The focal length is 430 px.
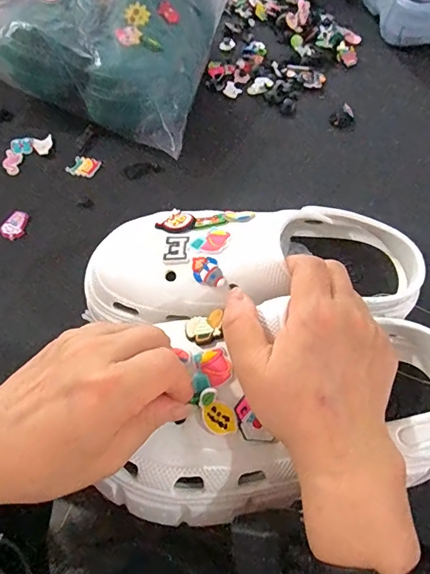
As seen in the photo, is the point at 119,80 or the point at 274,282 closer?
the point at 274,282

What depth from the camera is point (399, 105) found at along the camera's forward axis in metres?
0.60

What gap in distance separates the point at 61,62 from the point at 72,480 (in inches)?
17.20

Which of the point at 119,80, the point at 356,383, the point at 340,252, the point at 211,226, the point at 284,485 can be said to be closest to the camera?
the point at 356,383

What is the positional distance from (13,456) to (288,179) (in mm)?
413

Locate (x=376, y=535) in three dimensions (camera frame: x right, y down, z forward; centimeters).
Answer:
(7.5, 11.6, 19.8)

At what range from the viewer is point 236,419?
25.4cm

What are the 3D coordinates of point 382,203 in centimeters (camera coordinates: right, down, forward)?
(19.7, -9.7, 50.2)

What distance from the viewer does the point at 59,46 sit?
457 mm

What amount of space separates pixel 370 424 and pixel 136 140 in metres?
0.40

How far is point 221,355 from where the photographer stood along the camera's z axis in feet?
0.86

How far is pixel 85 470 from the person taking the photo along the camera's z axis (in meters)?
0.21

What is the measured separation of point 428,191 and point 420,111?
0.16 m

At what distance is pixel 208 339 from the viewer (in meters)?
0.27

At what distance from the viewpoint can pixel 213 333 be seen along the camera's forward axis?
26.5 centimetres

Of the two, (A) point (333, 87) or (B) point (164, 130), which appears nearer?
(B) point (164, 130)

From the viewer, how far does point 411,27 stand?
2.135ft

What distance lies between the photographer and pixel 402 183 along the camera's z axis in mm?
518

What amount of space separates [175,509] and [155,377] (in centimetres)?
9.8

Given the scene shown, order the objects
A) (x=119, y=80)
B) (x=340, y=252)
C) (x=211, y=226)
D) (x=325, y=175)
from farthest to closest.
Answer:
(x=325, y=175) > (x=119, y=80) > (x=340, y=252) > (x=211, y=226)

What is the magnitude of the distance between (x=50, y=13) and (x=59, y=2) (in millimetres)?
18

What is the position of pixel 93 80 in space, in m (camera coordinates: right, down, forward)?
(-0.132, -0.224, 0.464)

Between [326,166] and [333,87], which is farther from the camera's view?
[333,87]
